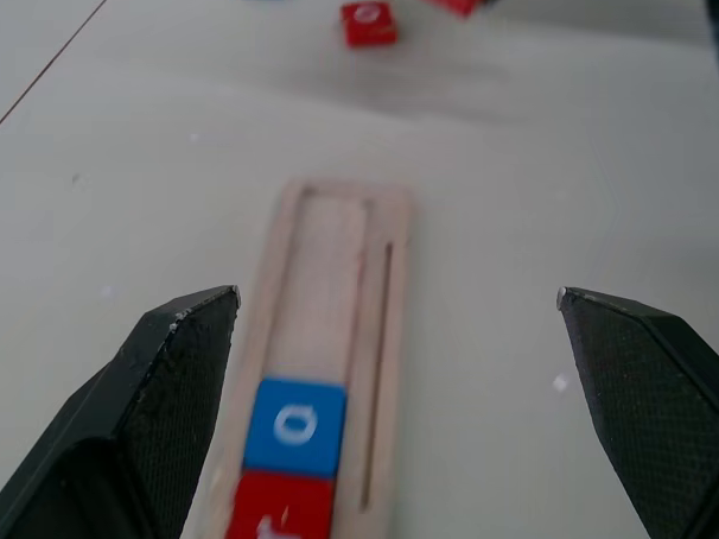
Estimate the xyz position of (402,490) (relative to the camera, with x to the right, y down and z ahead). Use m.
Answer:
(0.015, 0.077, 0.162)

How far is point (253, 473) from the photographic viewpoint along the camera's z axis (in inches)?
6.08

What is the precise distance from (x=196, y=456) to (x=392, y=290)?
12.8 centimetres

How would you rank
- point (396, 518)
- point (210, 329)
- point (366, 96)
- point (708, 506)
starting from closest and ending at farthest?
1. point (708, 506)
2. point (210, 329)
3. point (396, 518)
4. point (366, 96)

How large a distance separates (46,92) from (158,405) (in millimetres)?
266

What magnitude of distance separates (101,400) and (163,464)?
1.3 centimetres

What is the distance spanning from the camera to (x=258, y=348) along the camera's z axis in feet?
0.601

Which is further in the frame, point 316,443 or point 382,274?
point 382,274

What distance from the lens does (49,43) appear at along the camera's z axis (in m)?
0.275

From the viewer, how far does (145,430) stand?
62mm

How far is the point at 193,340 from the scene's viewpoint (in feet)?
0.258

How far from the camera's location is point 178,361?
0.237 ft

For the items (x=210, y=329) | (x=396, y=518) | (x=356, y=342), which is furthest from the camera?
(x=356, y=342)

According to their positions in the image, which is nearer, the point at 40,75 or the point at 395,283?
the point at 395,283

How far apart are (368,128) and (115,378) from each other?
0.678 ft

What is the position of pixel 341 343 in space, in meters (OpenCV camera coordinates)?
(-0.007, 0.029, 0.185)

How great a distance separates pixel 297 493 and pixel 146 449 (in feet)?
0.336

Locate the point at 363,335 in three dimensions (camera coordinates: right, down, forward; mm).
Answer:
(2, 26, 187)

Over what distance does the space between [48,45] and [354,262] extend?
0.236m

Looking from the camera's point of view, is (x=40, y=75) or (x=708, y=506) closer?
(x=708, y=506)

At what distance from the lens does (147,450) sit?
0.063 m

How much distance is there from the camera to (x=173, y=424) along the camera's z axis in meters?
0.070

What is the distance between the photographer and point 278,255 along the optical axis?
206 mm
